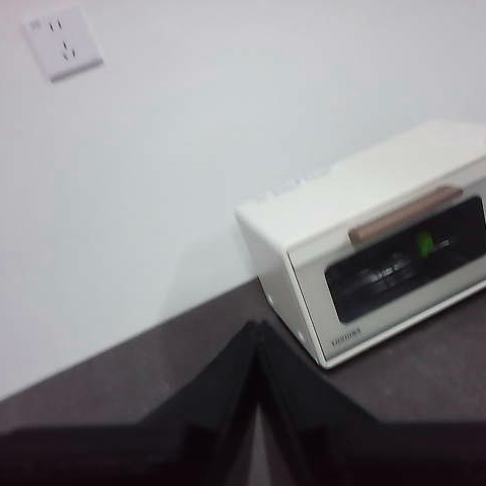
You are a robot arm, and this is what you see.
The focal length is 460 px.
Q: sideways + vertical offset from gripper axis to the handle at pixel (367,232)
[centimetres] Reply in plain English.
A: You'd move 11.9 cm to the right and 9.2 cm down.
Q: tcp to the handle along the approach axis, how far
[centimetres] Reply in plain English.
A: About 36.7 cm.
